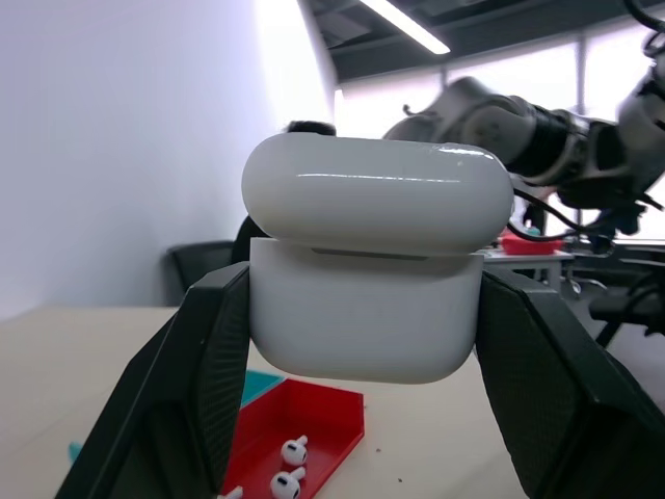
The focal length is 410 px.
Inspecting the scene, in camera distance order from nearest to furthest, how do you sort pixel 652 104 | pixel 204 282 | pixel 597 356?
1. pixel 597 356
2. pixel 204 282
3. pixel 652 104

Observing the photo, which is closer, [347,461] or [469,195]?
[469,195]

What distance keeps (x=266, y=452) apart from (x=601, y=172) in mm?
358

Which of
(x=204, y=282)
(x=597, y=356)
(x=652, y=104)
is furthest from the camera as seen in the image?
(x=652, y=104)

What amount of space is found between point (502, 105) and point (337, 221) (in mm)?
292

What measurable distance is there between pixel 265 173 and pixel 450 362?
0.055 meters

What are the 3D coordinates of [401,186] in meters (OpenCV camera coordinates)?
(0.013, -0.012, 0.074)

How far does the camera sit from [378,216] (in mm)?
75

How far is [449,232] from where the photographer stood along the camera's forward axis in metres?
0.076

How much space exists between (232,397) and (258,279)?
25mm

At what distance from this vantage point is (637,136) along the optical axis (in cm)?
31.0

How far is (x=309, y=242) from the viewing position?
8.1 cm

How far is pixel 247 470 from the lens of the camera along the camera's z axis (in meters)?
0.303

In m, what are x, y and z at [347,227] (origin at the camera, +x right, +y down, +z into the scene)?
(0.003, -0.005, 0.076)

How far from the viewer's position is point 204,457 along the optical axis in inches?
2.56

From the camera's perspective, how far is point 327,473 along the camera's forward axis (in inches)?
11.78

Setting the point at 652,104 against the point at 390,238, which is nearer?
the point at 390,238

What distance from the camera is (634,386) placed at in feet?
0.197

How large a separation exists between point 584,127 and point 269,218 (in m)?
0.353

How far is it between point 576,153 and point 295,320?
0.339 metres

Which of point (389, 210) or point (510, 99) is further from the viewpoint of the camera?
point (510, 99)

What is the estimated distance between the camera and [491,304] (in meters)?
0.086

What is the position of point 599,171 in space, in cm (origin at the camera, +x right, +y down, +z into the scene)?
(22.2, -6.7, 33.7)
